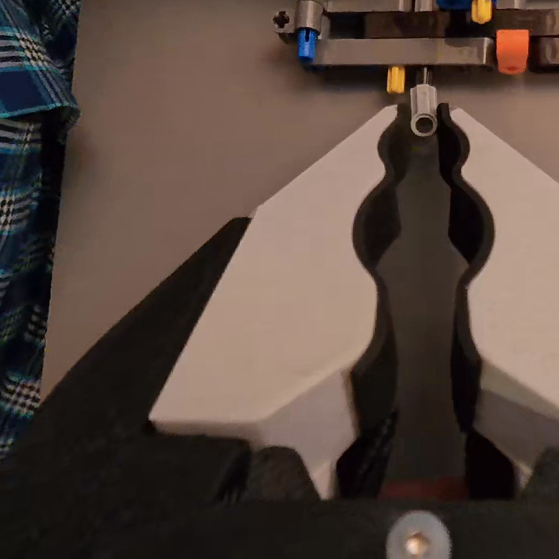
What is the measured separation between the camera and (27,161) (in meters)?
0.16

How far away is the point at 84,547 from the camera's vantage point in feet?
0.21

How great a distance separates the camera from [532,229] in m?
0.09

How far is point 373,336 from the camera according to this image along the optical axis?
7.6cm

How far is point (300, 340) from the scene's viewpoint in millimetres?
78

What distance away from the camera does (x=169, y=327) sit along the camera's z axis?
0.08 metres

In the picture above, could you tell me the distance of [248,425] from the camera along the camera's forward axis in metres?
0.07

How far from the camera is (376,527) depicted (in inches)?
2.19

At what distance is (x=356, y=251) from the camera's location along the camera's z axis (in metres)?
0.09
